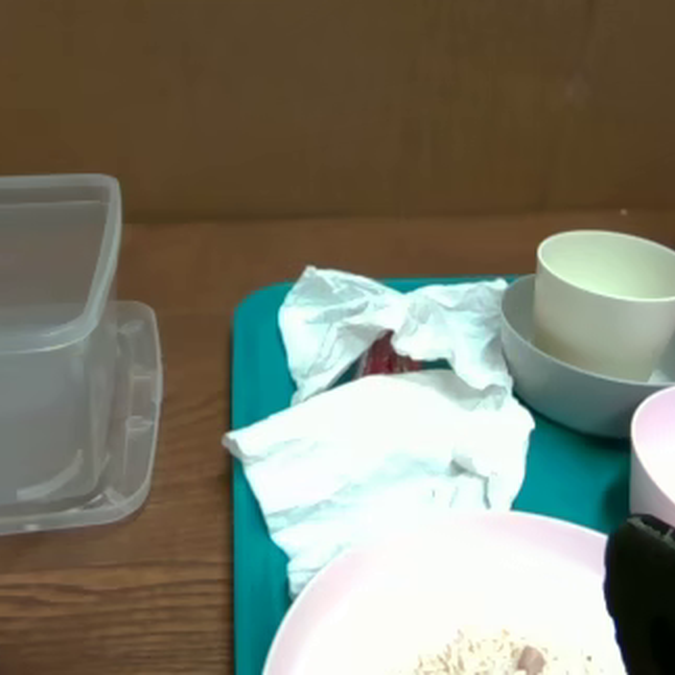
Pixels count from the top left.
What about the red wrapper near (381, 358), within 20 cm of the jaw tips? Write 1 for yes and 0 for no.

0

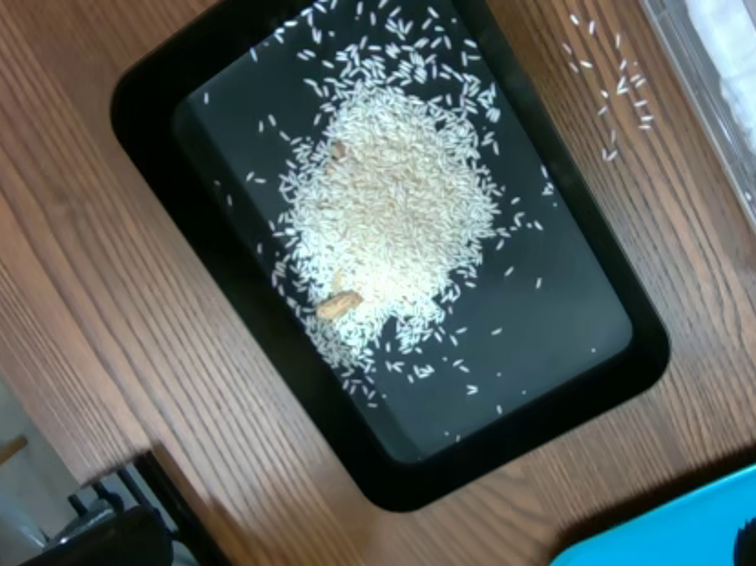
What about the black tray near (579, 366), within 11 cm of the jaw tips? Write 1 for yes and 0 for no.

0

